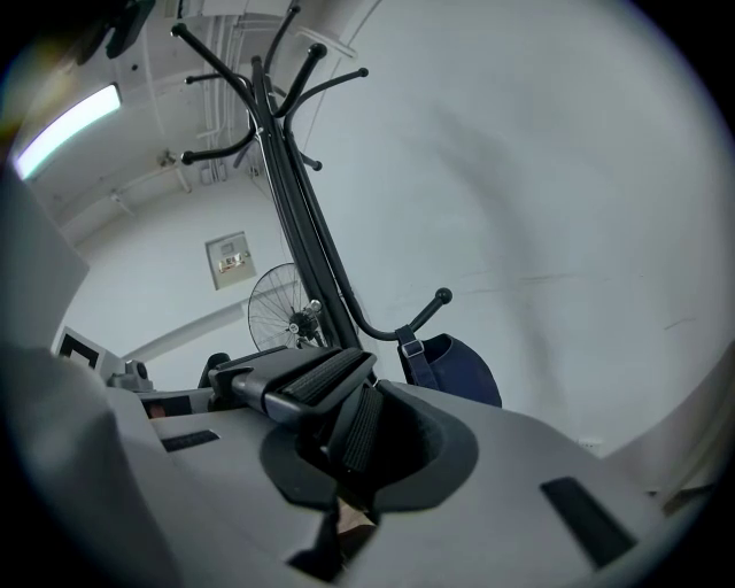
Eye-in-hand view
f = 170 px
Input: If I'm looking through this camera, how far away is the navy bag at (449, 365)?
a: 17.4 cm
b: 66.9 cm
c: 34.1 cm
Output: a
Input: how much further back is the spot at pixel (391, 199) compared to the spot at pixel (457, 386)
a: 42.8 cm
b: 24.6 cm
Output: a
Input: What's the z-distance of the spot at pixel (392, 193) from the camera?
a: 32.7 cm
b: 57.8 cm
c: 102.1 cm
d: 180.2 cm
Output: b
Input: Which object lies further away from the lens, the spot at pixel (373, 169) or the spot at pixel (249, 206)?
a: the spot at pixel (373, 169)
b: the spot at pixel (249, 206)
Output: b
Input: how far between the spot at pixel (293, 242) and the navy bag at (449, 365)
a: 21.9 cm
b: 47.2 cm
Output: a
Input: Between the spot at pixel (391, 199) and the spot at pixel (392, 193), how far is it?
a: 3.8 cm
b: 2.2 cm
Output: b
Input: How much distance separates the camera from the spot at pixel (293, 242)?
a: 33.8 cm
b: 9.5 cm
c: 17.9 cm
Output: c
